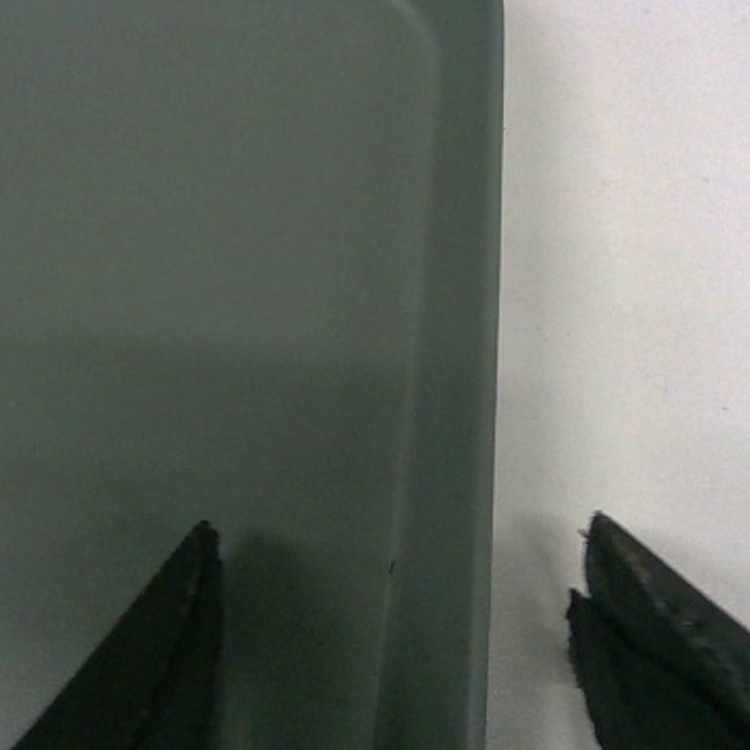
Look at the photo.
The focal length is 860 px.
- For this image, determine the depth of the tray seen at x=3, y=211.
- Roughly 13.0 cm
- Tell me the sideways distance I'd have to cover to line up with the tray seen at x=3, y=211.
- 5.7 cm left
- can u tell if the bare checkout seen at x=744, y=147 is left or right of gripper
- Right
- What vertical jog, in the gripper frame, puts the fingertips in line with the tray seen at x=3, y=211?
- 2.4 cm up
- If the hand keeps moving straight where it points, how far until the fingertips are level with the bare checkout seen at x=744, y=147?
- Roughly 6.1 cm
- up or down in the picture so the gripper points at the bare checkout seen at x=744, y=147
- Up
